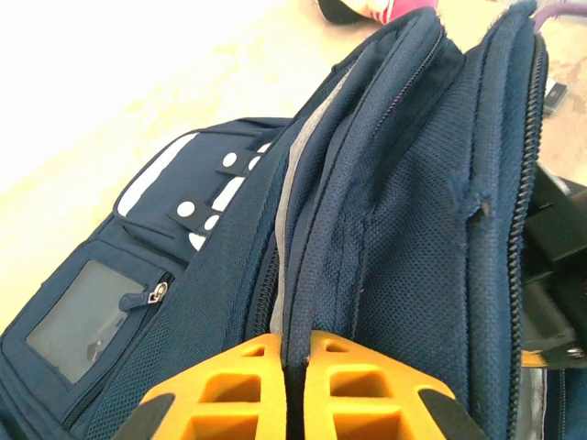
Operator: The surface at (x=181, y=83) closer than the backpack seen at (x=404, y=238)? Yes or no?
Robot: No
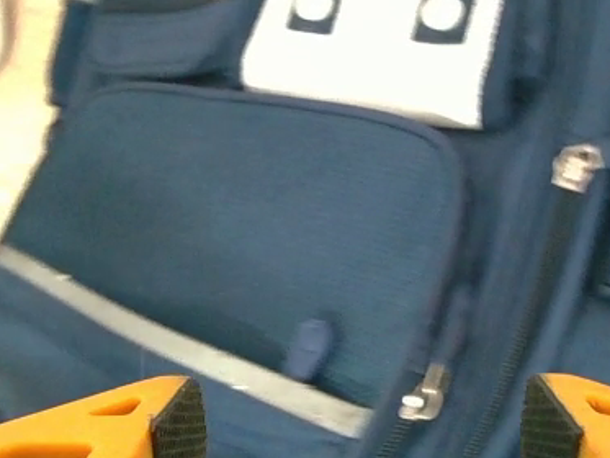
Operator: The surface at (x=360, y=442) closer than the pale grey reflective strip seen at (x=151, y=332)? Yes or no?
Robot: Yes
